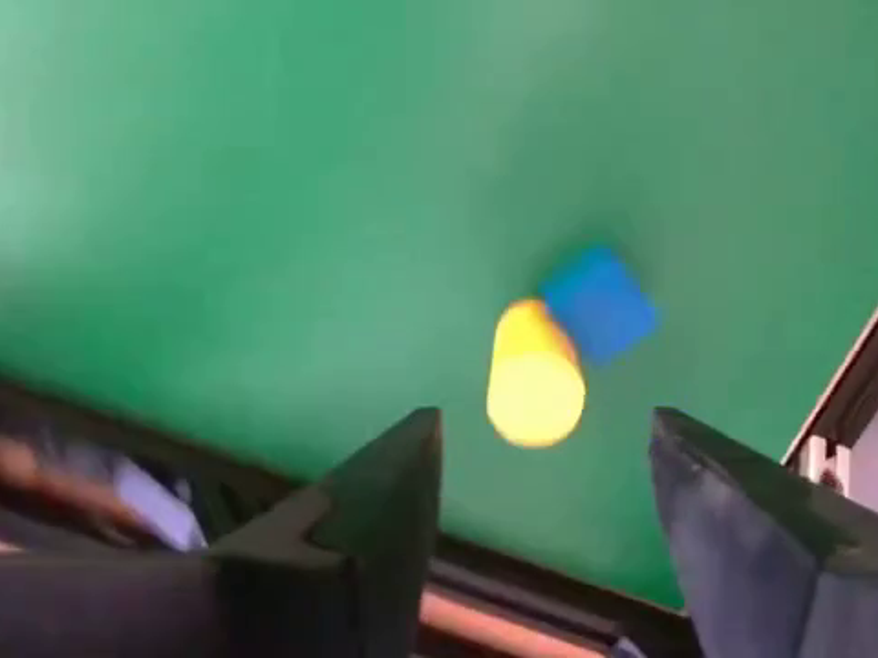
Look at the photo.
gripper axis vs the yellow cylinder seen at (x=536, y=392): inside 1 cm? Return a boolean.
false
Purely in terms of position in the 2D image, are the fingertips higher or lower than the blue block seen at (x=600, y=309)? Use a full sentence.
In the 2D image, the fingertips appear lower than the blue block seen at (x=600, y=309).
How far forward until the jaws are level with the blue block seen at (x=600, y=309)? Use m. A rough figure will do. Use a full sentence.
The along-axis distance from the fingertips to the blue block seen at (x=600, y=309) works out to 0.10 m.
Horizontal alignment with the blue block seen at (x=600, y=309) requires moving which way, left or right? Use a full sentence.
Relative to the end effector, the blue block seen at (x=600, y=309) falls on the right.
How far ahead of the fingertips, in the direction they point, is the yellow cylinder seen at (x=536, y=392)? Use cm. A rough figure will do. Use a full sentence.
The forward offset of the yellow cylinder seen at (x=536, y=392) from the gripper's fingertips along the tool axis is 7 cm.
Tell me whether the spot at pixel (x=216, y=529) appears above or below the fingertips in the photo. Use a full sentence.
The spot at pixel (x=216, y=529) appears below the fingertips in the photo.
